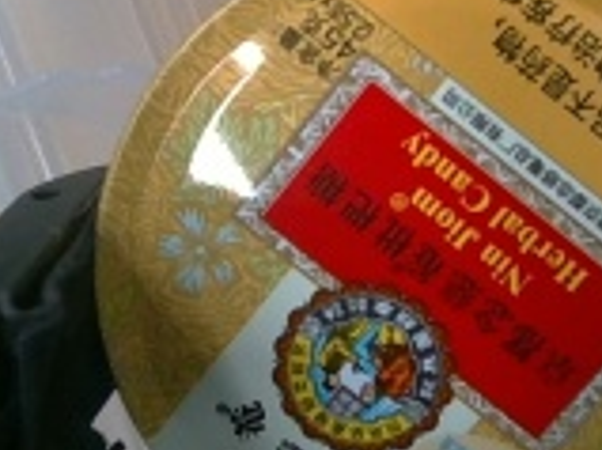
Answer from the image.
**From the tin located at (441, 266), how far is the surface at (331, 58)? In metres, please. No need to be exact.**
0.02 m

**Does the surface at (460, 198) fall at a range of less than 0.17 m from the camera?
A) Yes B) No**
A

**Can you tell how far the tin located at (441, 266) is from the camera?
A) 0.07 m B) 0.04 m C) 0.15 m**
A

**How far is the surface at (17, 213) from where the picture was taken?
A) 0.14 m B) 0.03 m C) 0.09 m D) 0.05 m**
C

